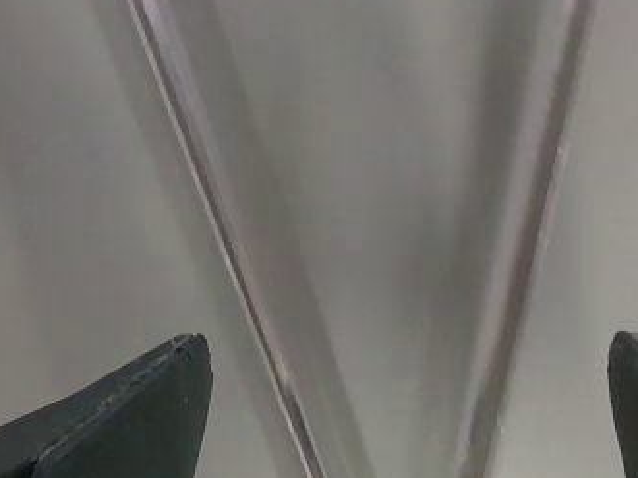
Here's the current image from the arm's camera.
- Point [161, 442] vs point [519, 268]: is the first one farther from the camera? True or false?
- false
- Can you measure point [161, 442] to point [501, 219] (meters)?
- 0.100 m
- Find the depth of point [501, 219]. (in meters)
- 0.185 m
